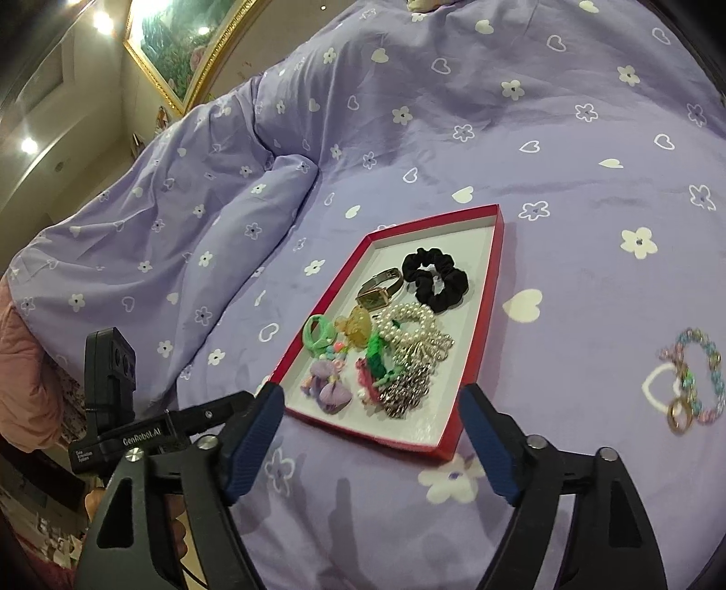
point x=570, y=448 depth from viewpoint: 116 mm
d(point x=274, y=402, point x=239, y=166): 968 mm
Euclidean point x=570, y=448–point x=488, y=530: 66 mm
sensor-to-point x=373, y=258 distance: 418 mm
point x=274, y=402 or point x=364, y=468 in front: point x=274, y=402
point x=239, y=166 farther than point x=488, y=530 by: 694 mm
